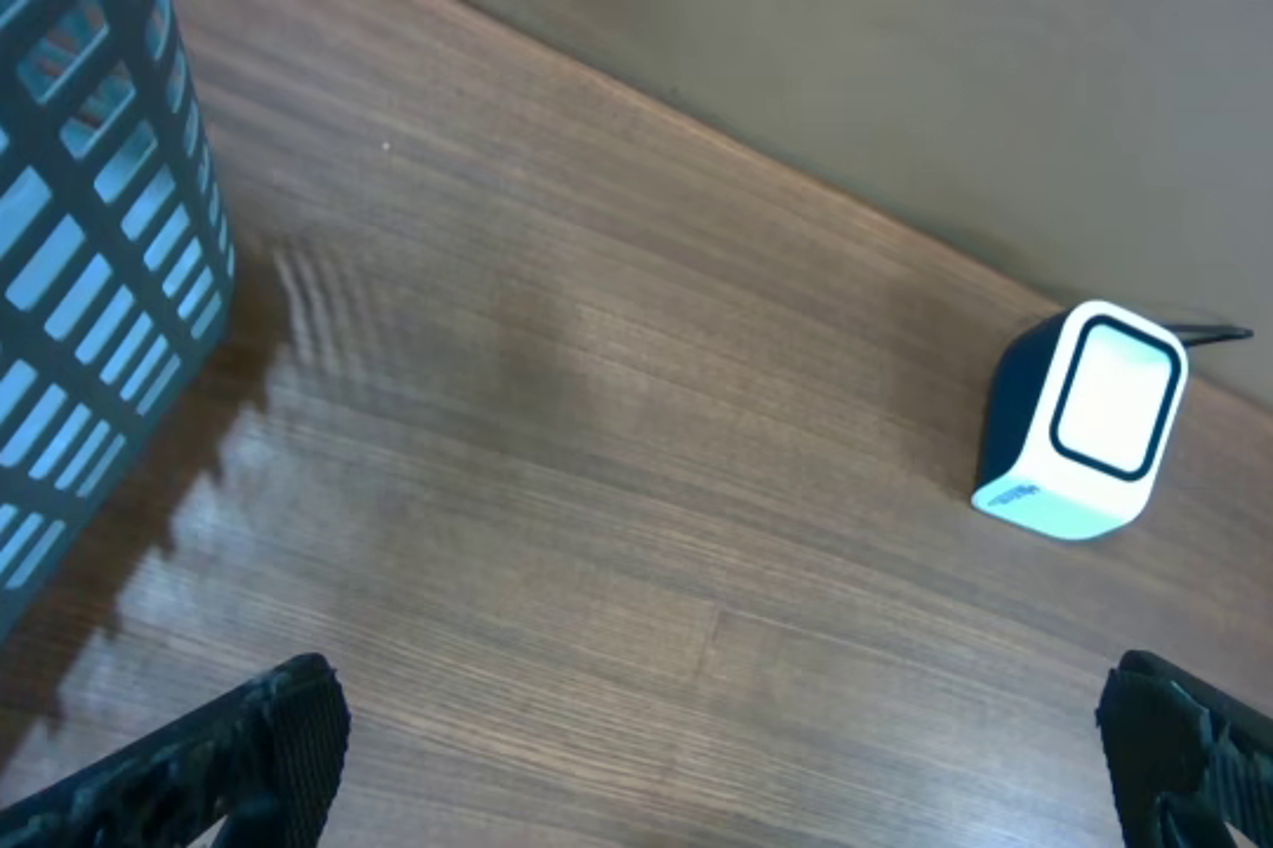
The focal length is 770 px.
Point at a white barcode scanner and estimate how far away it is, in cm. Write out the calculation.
Location: (1090, 380)
Opposite edges: (1017, 524), (1143, 317)
Size in the image = √((1143 − 1017)² + (524 − 317)²) = 242 px
Actual size ≈ 14.0 cm
Depth = focal length × actual size ÷ size in the image = 770 × 14.0 ÷ 242 = 44.5 cm
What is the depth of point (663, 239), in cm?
45.6
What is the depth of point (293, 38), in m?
0.417
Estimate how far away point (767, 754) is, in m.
0.390
